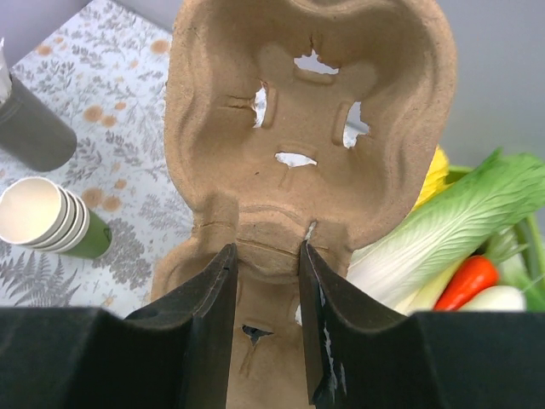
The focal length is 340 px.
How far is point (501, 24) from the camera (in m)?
0.344
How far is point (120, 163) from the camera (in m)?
0.612
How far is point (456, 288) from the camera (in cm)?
40.9
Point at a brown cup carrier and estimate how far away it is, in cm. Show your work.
Location: (387, 50)
Endpoints: (180, 193), (410, 209)
Size in the image = sqrt((410 - 180)^2 + (209 - 193)^2) = 231 px
Real size ≈ 9.2 cm
Distance = focal length * real size / size in the image = 340 * 9.2 / 231 = 13.5 cm
